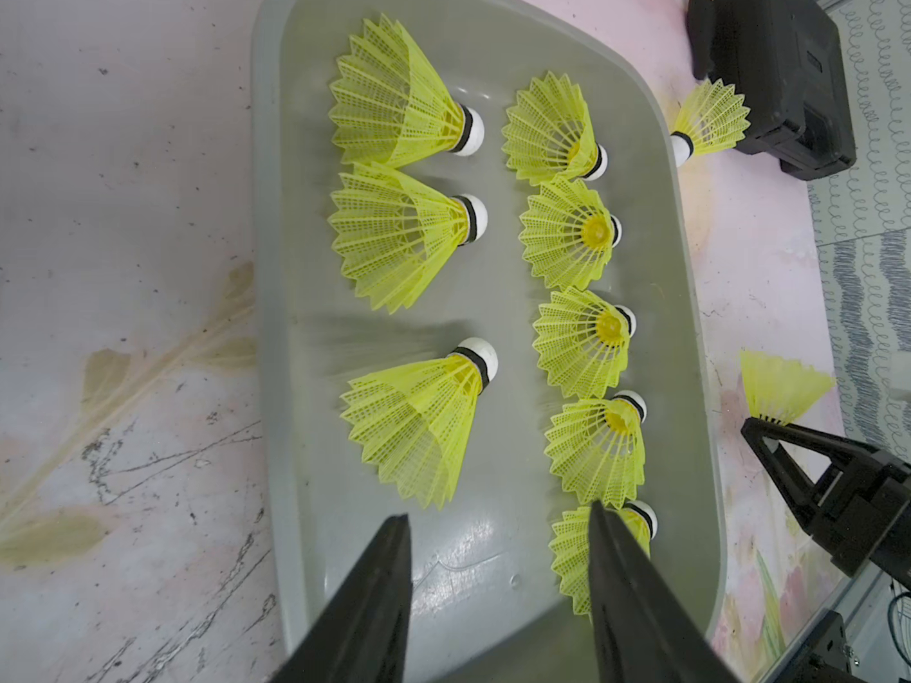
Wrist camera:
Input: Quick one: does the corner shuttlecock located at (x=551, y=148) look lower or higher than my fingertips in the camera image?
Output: higher
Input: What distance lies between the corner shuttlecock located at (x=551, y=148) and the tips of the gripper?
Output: 23.1cm
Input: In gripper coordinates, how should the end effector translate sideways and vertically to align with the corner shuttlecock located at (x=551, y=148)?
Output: right 3.2cm and up 4.1cm
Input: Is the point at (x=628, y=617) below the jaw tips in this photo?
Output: yes
